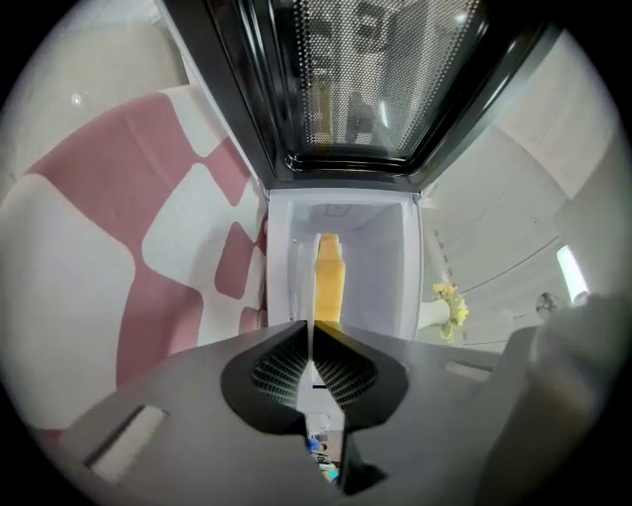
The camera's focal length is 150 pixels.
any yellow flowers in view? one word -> Yes
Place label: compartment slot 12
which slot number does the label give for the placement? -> Slot 12
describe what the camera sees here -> A gripper points at a small white compartment with a yellow object inside and its dark mesh-windowed door open, with a pink and white patterned cloth on the left and yellow flowers on the right.
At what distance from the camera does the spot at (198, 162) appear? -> 0.089 metres
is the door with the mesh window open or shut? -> The door is open.
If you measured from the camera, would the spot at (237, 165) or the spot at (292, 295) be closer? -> the spot at (237, 165)
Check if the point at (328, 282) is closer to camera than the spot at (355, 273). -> yes
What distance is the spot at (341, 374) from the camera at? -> 0.073 metres
